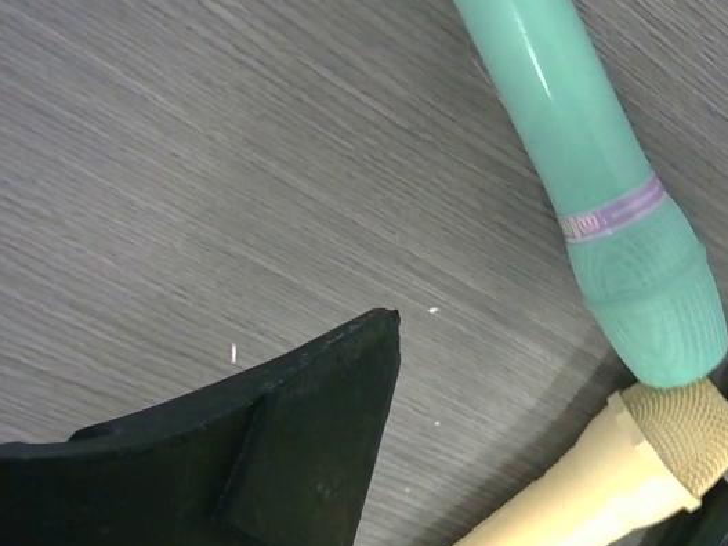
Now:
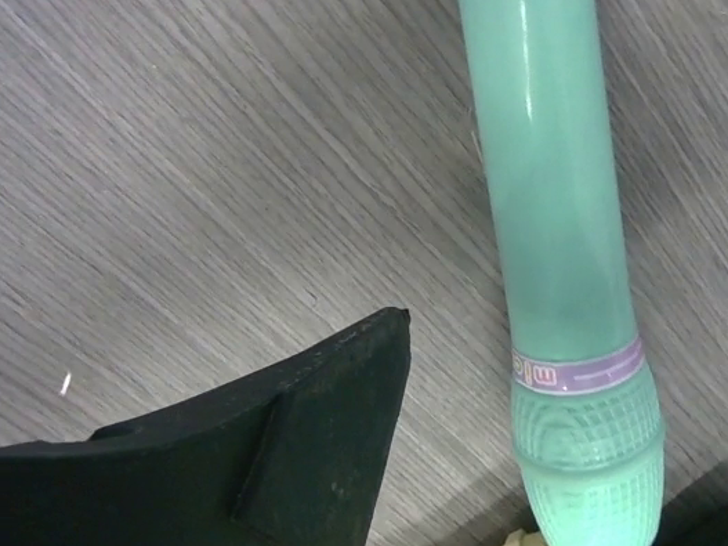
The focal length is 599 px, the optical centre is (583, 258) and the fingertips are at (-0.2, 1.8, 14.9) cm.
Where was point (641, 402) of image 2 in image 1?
[674, 223]
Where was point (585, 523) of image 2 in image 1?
[658, 339]
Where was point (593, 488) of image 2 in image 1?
[655, 304]
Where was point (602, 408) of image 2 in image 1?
[642, 233]
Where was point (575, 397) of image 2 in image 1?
[617, 231]
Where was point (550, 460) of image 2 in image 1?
[614, 293]
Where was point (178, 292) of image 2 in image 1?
[292, 257]
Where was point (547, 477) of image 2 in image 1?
[616, 308]
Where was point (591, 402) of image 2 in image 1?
[631, 231]
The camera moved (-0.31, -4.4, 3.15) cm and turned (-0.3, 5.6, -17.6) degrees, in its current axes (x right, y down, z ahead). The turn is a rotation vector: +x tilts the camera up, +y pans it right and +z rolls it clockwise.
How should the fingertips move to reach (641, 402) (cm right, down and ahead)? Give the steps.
Match in image 1: (674, 223)
Lens distortion: small
Corrected for the turn = (674, 223) rotated by (0.3, -5.6, 17.6) degrees = (622, 240)
Parallax in y = 240 - 402 = -162 px
Pixels from centre = 240 - 258 = -18 px
Depth = (focal length * move down - pixels from centre * move ahead) / parallax = (599 * (-4.4) - (-18) * 3.15) / (-162) = (-2635.6 - (-56.7)) / (-162) = -2578.9 / (-162) = 15.9 cm
Right of the camera = (x - centre x) * depth / focal length = (641 - 583) * 15.9 / 599 = 1.5 cm
Down from the camera = (y - centre y) * depth / focal length = (402 - 258) * 15.9 / 599 = 3.8 cm
From the fingertips = (right, down, depth) - fingertips = (1.5, 3.8, 15.9) - (-0.2, 1.8, 14.9) = (1.7, 2.0, 1.0) cm
Between the fingers? no
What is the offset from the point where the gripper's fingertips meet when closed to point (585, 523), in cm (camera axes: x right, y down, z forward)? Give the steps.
Match in image 1: (658, 339)
Lens distortion: small
Corrected for the turn = (658, 339) rotated by (0.3, -5.6, 17.6) degrees = (573, 345)
Parallax in y = 345 - 523 = -178 px
Pixels from centre = 345 - 258 = 87 px
Depth = (focal length * move down - pixels from centre * move ahead) / parallax = (599 * (-4.4) - 87 * 3.15) / (-178) = (-2635.6 - 274.05) / (-178) = -2909.65 / (-178) = 16.3 cm
Right of the camera = (x - centre x) * depth / focal length = (585 - 583) * 16.3 / 599 = 0.1 cm
Down from the camera = (y - centre y) * depth / focal length = (523 - 258) * 16.3 / 599 = 7.2 cm
From the fingertips = (right, down, depth) - fingertips = (0.1, 7.2, 16.3) - (-0.2, 1.8, 14.9) = (0.3, 5.4, 1.4) cm
Between the fingers? no
